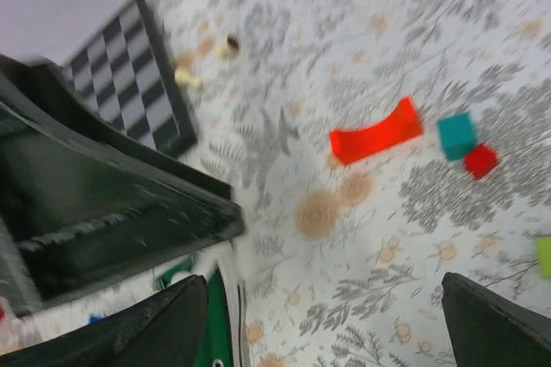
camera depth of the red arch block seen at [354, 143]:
14.0 inches
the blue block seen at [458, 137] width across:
0.9 inches
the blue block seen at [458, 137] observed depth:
12.0 inches
